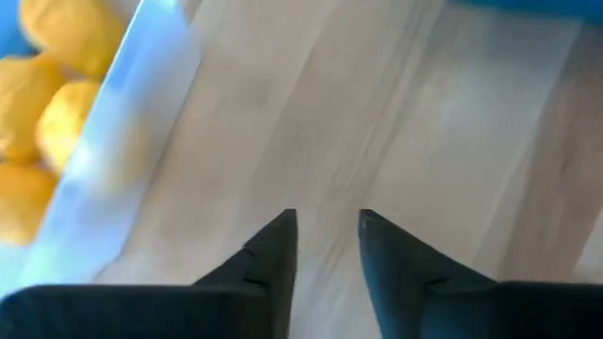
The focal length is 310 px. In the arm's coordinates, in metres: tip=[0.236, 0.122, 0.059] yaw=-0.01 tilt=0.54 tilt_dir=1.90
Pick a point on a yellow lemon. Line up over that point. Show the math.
Yellow lemon: at (28, 183)
Going straight down, the gripper lands at: (344, 223)
Gap right in the image ≈ -0.165 m
Gap up in the image ≈ 0.021 m
Image right, in the arm's axes = (cos(yaw), sin(yaw)) = (cos(-0.01), sin(-0.01)) = (1.000, -0.010)
Image up, in the arm's axes = (-sin(yaw), cos(yaw)) = (0.010, 1.000)
Move = gap right × image right + gap up × image up = -0.165 × (1.000, -0.010) + 0.021 × (0.010, 1.000) = (-0.165, 0.023) m
Goal = tip + move = (0.236, 0.122) + (-0.165, 0.023) = (0.071, 0.145) m
Distance to move = √((-0.165)² + 0.023²) = 0.167 m
Lined up to begin with (within 0.02 m)? 0.167 ≥ 0.02, so no
